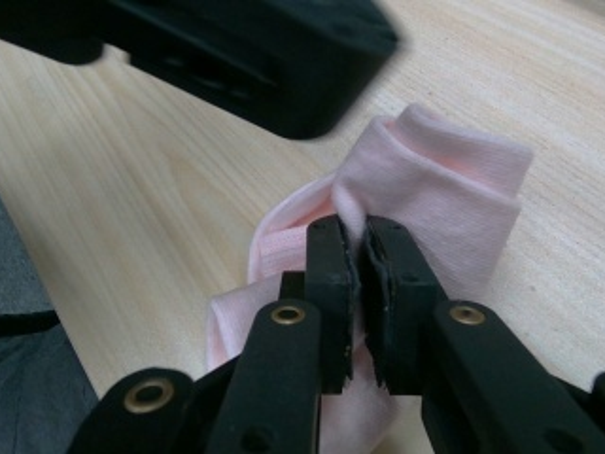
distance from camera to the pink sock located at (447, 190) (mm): 85
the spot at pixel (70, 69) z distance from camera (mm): 205
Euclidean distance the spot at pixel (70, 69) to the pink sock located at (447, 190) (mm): 201
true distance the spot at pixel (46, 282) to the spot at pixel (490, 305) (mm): 156
